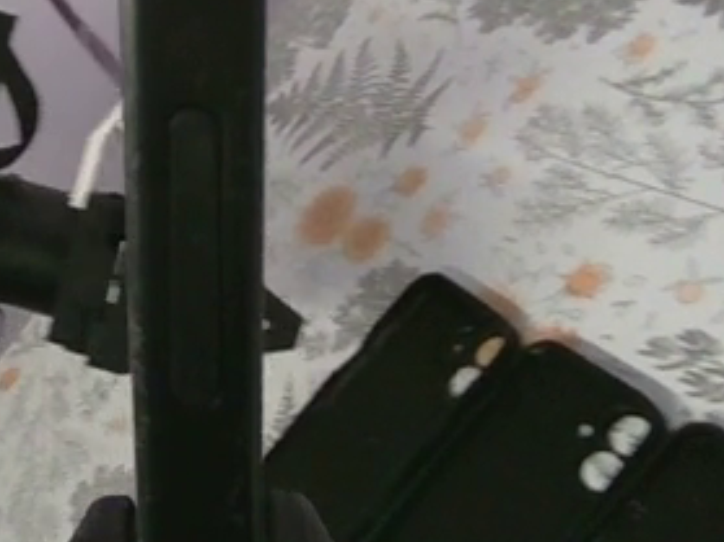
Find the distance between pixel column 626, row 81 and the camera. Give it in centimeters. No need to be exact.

56 cm from the camera.

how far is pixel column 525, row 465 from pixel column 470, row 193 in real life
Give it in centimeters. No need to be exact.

Around 16 cm.

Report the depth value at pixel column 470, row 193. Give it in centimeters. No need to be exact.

It's 58 cm away.

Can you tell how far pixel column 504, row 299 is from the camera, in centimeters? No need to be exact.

Roughly 53 cm.

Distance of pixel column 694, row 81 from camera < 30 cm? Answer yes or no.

No.

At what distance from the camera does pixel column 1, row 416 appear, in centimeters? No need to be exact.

Close to 74 cm.

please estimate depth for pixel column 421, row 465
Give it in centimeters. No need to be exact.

Maybe 50 cm.

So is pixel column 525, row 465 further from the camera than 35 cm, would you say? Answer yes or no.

Yes.

